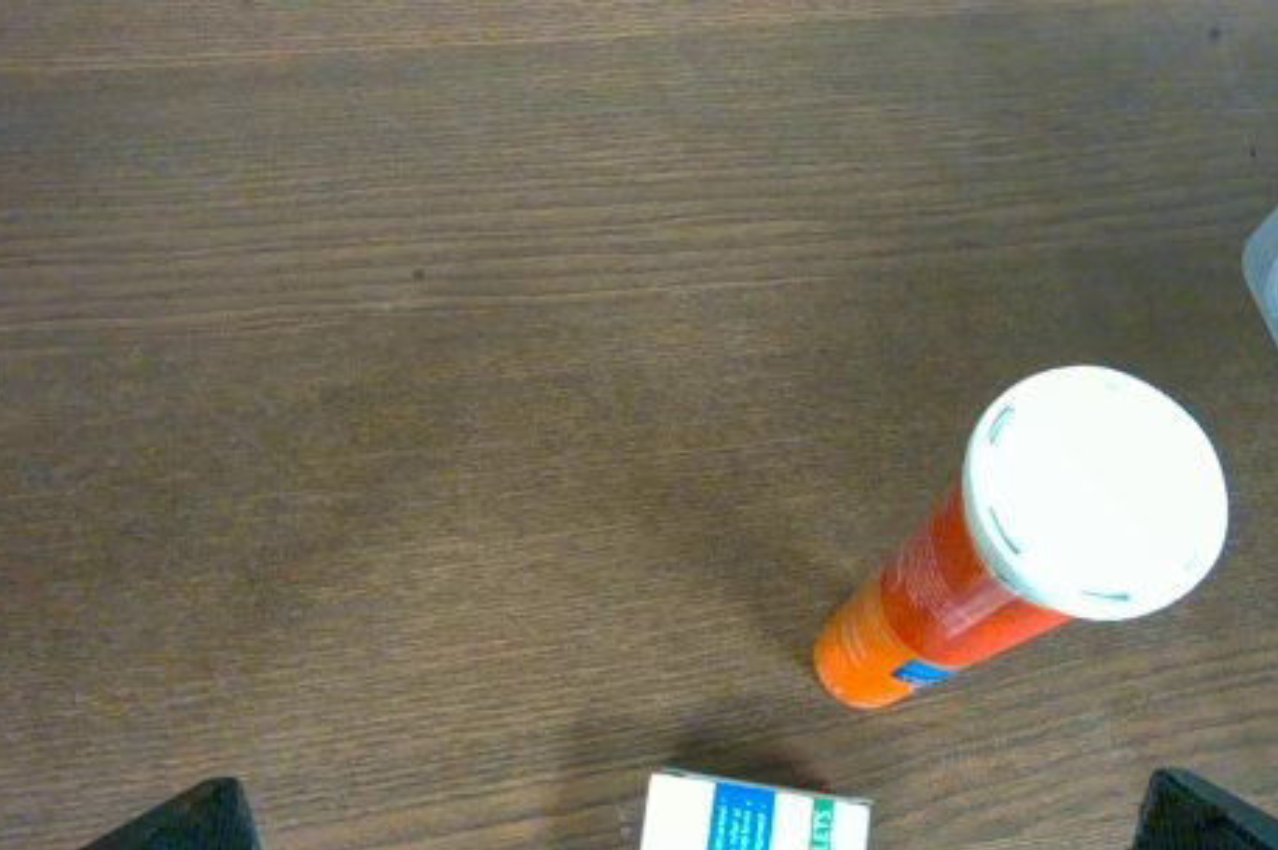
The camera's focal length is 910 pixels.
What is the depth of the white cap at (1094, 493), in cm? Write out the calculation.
True size ~ 3.4 cm
Endpoints: (966, 493), (1226, 493)
Apparent size = 1226 - 966 = 260 px
Distance = focal length * true size / apparent size = 910 * 3.4 / 260 = 11.9 cm
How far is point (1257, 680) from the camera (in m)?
0.250
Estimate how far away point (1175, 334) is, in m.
0.286
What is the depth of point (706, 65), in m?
0.312
